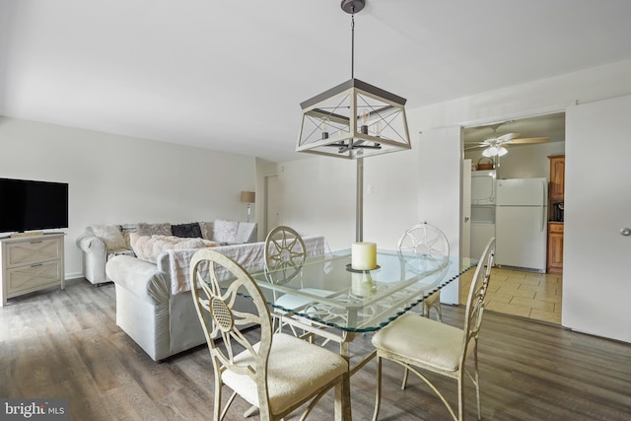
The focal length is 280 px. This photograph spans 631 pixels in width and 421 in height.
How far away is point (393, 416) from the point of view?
1487mm

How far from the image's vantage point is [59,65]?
2402 millimetres

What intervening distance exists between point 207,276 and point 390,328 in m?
1.34

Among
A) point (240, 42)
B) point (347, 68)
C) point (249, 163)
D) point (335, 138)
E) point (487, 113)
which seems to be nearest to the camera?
point (335, 138)

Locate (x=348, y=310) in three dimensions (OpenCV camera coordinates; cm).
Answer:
(14, 43, 123)

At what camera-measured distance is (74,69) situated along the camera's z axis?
8.11 feet

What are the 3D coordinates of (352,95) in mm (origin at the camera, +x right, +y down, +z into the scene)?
(185, -578, 1411)

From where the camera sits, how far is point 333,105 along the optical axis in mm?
3203

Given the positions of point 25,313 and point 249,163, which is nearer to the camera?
point 25,313

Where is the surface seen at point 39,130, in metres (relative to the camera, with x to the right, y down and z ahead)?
(-3.91, -1.13, 3.99)

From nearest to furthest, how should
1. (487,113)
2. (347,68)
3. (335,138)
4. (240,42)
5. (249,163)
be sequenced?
(335,138), (240,42), (347,68), (487,113), (249,163)

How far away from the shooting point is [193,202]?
5.68m

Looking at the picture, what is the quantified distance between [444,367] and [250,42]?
2.37m

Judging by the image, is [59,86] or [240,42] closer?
[240,42]

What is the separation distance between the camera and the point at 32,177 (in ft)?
12.9

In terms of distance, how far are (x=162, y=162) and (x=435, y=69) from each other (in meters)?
4.76

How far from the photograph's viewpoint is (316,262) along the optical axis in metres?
2.21

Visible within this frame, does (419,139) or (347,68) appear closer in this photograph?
(347,68)

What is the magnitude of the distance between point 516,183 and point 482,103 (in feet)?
8.02

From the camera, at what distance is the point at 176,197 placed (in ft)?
17.8

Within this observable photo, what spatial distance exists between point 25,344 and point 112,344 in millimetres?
676

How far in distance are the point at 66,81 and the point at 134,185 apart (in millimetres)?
2407

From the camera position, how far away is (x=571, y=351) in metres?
2.15
